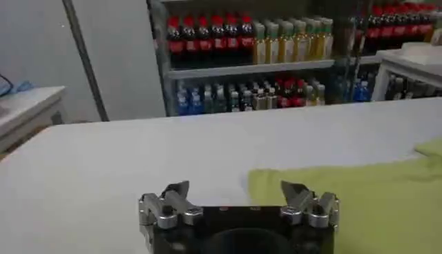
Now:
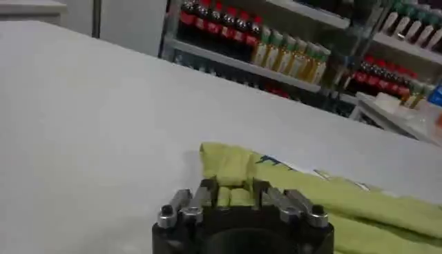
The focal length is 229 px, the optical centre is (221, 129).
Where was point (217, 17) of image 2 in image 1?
[206, 32]
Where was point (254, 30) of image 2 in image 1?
[247, 30]
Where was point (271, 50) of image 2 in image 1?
[270, 44]
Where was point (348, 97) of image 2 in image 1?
[368, 58]
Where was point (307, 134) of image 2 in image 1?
[375, 152]
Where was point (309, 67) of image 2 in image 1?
[314, 44]
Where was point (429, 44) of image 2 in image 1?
out of view
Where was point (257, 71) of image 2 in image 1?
[263, 69]
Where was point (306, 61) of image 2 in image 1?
[311, 39]
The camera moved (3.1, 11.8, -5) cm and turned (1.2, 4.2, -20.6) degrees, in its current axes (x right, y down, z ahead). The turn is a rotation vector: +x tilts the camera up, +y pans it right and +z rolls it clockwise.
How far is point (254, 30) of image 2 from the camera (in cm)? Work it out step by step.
In image 1: (247, 30)
Lens distortion: small
With the camera's turn undone = (247, 30) rotated by (-1.2, -4.2, 20.6) degrees = (262, 49)
Shift in y = 49 − 30 = 19 px
Pixels from centre = 49 − 129 = -80 px
Depth = (focal length × move down − pixels from centre × move ahead) ÷ shift = (229 × 11.8 − (-80) × (-5)) ÷ 19 = (2702.2 − 400) ÷ 19 = 2302.2 ÷ 19 = 121.2 cm
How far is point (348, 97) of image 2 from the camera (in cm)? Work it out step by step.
In image 1: (368, 58)
Lens distortion: small
With the camera's turn undone = (368, 58) rotated by (-1.2, -4.2, 20.6) degrees = (359, 117)
Shift in y = 117 − 97 = 20 px
Pixels from centre = 117 − 129 = -12 px
Depth = (focal length × move down − pixels from centre × move ahead) ÷ shift = (229 × 11.8 − (-12) × (-5)) ÷ 20 = (2702.2 − 60) ÷ 20 = 2642.2 ÷ 20 = 132.1 cm
